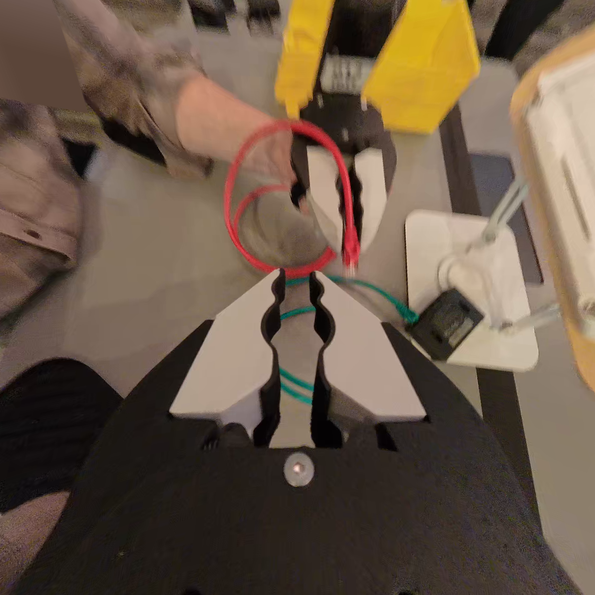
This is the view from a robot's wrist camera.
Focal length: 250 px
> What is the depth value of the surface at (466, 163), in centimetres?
It's 43.3 cm away.
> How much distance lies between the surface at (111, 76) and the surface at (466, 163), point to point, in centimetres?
Around 54.3 cm.
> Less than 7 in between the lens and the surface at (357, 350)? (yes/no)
Yes
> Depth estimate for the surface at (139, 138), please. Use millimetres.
Somewhere near 391 mm.
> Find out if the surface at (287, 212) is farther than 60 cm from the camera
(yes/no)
No
